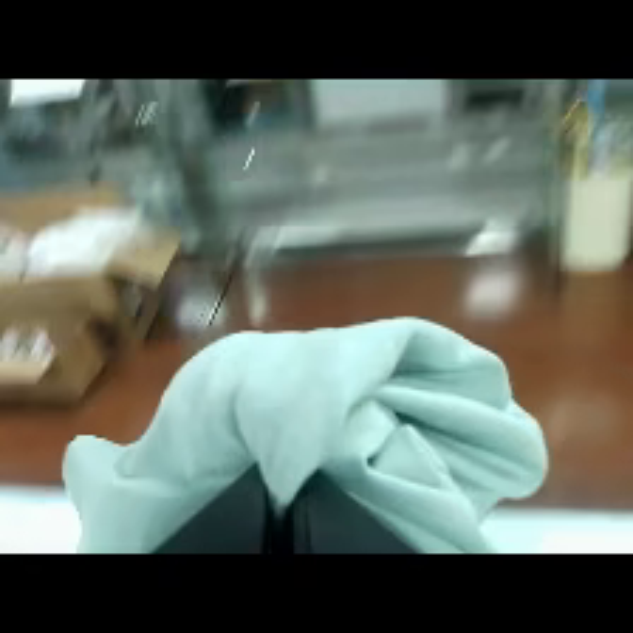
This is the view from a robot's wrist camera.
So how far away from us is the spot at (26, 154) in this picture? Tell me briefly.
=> Somewhere near 96.5 centimeters.
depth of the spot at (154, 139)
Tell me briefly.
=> The depth is 93.9 centimeters.
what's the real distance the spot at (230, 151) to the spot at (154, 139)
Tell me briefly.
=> Close to 11.2 centimeters.
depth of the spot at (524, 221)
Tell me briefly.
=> Estimated at 94.8 centimeters.
